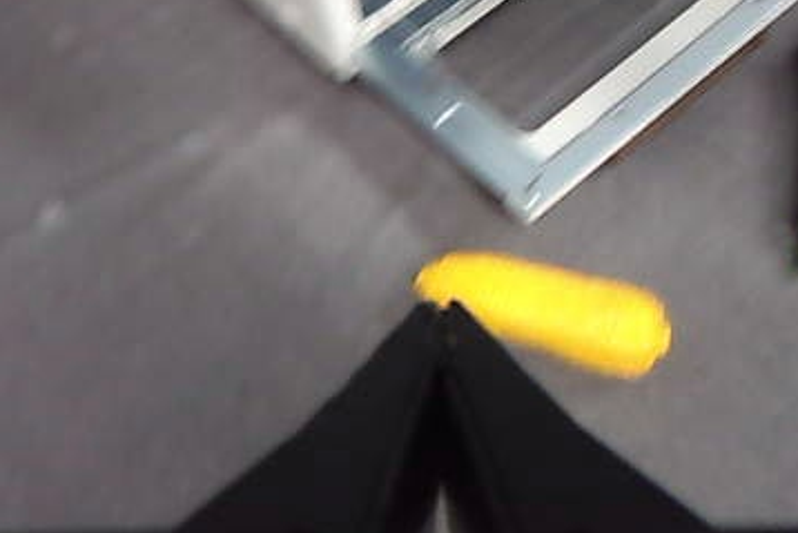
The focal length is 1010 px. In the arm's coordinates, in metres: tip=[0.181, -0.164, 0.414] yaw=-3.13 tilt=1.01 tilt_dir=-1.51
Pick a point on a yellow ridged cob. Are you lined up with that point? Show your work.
Yellow ridged cob: pixel (549, 313)
Spot straight below the gripper: below the picture
Offset right in the picture ≈ 0.024 m
Offset up in the picture ≈ 0.189 m
Picture right, in the arm's axes = (cos(yaw), sin(yaw)) = (cos(-3.13), sin(-3.13)) = (-1.000, -0.012)
Picture up, in the arm's axes = (-sin(yaw), cos(yaw)) = (0.012, -1.000)
Move = offset right × picture right + offset up × picture up = 0.024 × (-1.000, -0.012) + 0.189 × (0.012, -1.000) = (-0.022, -0.189) m
New position = tip + move = (0.181, -0.164) + (-0.022, -0.189) = (0.159, -0.353) m
Distance to move = √((-0.022)² + (-0.189)²) = 0.190 m
Lined up (within 0.02 m)? 0.190 ≥ 0.02, so no
